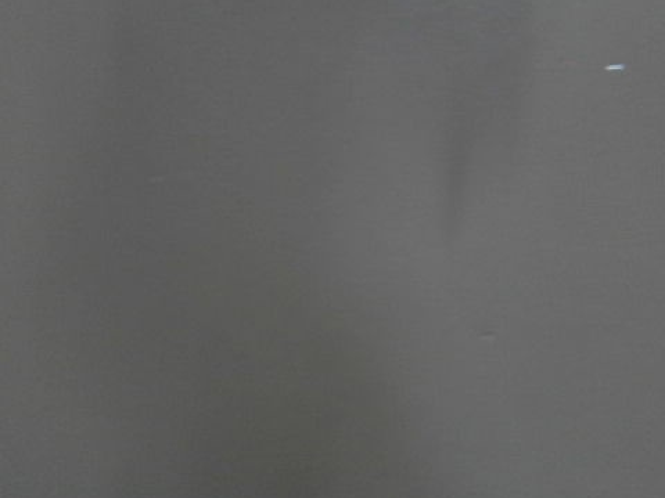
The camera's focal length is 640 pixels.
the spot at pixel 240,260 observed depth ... 28 cm
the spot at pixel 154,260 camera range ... 28 cm
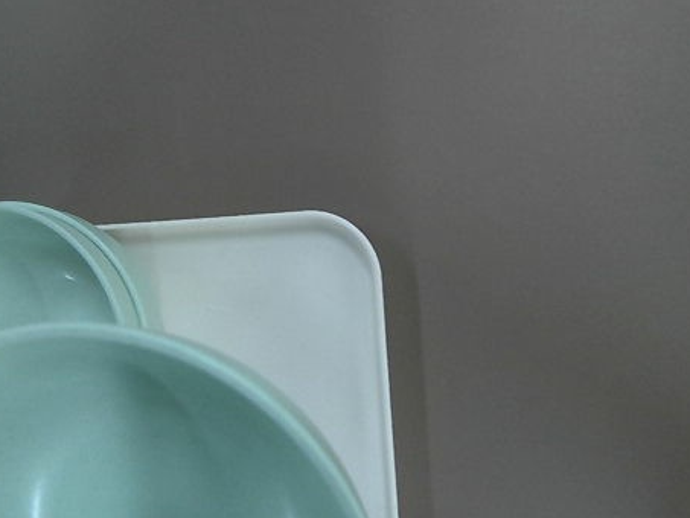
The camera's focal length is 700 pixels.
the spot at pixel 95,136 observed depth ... 38 cm
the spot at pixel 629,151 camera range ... 33 cm
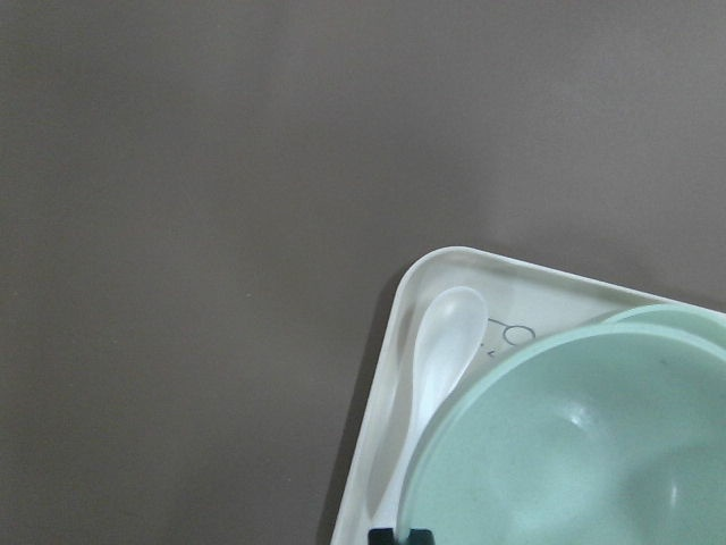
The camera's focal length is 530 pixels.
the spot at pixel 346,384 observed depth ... 30 cm
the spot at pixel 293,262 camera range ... 29 cm
